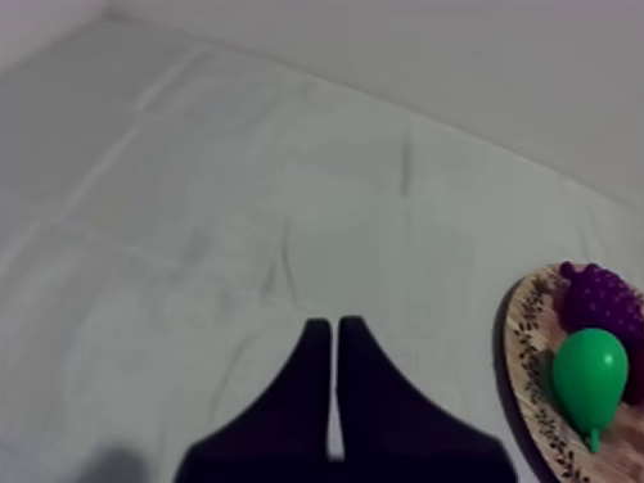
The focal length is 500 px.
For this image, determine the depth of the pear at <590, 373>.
31.0 cm

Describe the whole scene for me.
A dark gripper points out over a pale, wrinkled surface that is mostly empty. On the right, partly cut off by the edge of the photo, is a round patterned dish holding a green pear-shaped object and a bumpy purple one.

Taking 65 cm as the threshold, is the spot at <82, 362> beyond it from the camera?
no

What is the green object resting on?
A round patterned plate

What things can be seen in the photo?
A dark two-fingered gripper, a round patterned plate, a green pear-shaped object, a bumpy purple object like a bunch of grapes and a pale cloth-like surface are in view.

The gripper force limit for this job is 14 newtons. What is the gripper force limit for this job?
The gripper force limit is 14 newtons.

